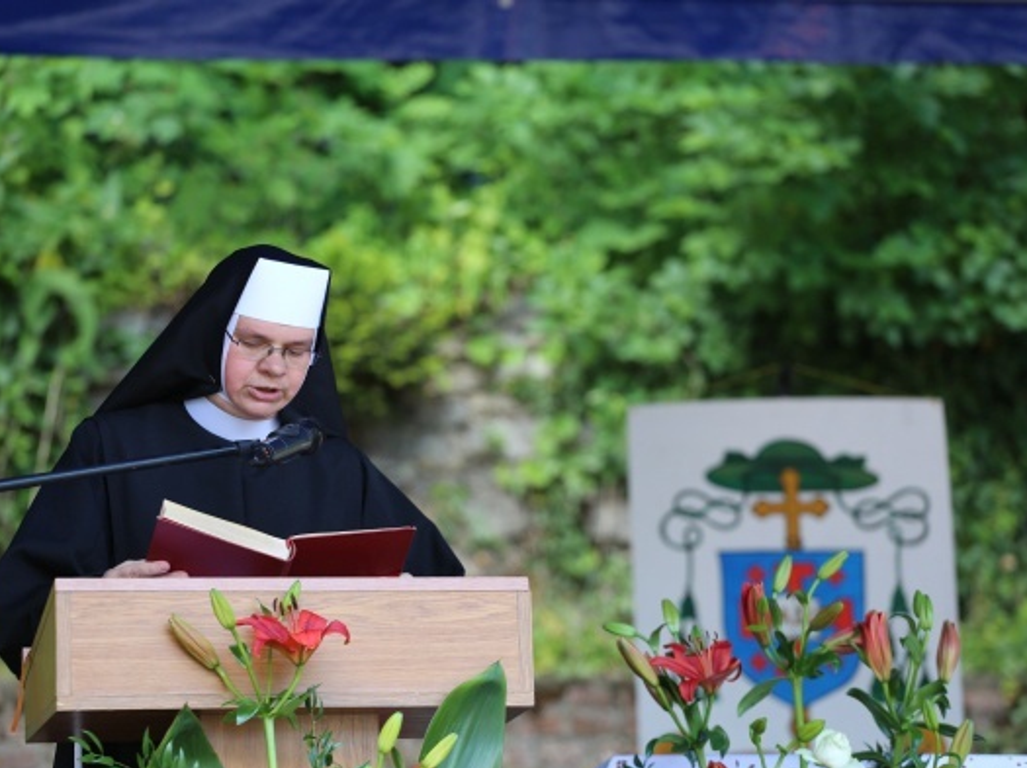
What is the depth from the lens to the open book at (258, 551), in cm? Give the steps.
Edges: (151, 536), (404, 563)
True size parallel to the image plane ≈ 35.3 cm
Size in pixels = √((404 − 151)² + (563 − 536)²) = 254 px
Focal length ≈ 4370 px
Depth = focal length × true size / size in pixels = 4370 × 35.3 / 254 = 607.3 cm
